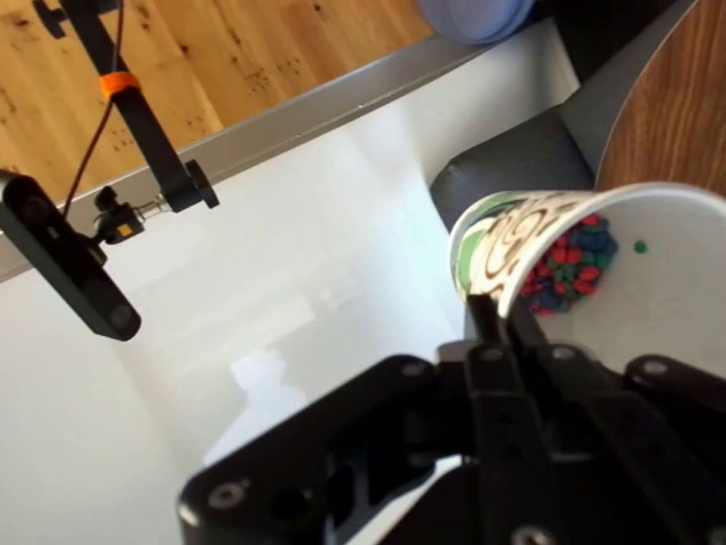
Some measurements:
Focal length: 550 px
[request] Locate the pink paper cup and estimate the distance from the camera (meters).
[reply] I can't spot any pink paper cup.
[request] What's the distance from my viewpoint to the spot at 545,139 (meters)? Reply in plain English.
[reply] The spot at 545,139 sits about 1.54 meters away.
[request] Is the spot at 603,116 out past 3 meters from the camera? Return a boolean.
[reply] False
